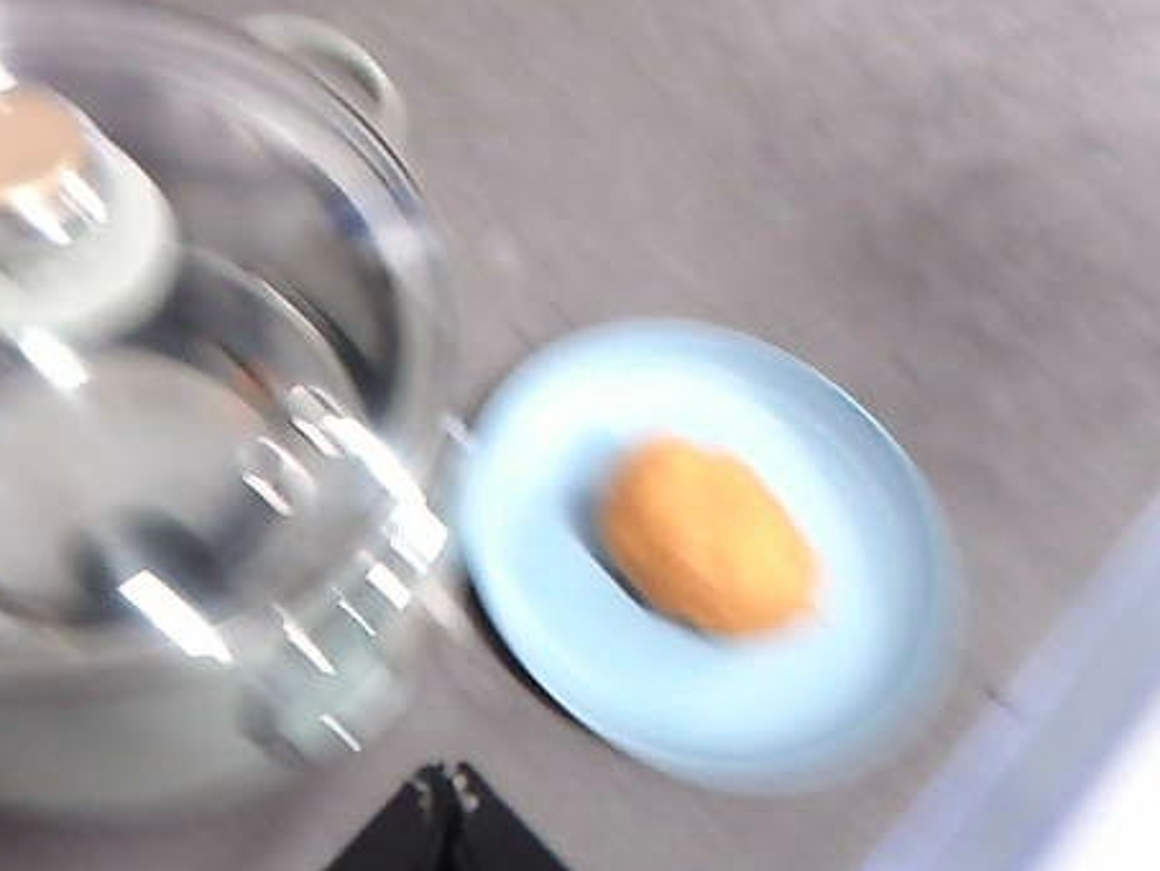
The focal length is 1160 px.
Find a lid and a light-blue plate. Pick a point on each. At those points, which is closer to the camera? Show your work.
Lid: pixel (37, 335), depth ≈ 31.5 cm
Light-blue plate: pixel (788, 708), depth ≈ 46.3 cm
Comparison: 31.5 < 46.3
Answer: lid
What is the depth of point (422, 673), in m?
0.461
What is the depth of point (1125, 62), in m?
0.662
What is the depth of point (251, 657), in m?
0.327
